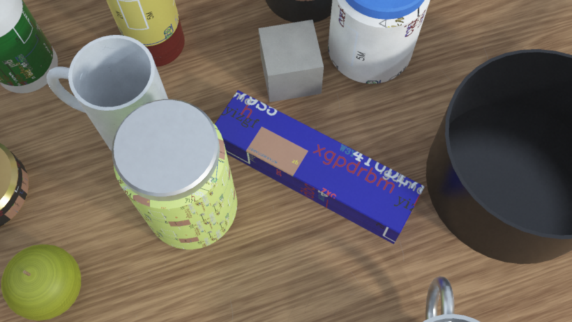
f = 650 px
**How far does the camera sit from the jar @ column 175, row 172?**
The range from the camera to the jar @ column 175, row 172 is 0.47 metres.

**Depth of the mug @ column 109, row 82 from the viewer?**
Relative to the camera, the mug @ column 109, row 82 sits at a depth of 0.61 metres.

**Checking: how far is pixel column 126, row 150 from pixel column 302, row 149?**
distance from pixel column 126, row 150 to pixel column 302, row 149 is roughly 0.18 metres

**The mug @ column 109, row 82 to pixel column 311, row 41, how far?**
The mug @ column 109, row 82 and pixel column 311, row 41 sit about 0.19 metres from each other.

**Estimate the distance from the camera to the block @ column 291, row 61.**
Looking through the camera, the block @ column 291, row 61 is about 0.61 metres away.

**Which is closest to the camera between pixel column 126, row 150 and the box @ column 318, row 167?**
For pixel column 126, row 150 versus the box @ column 318, row 167, closer to the camera is pixel column 126, row 150.

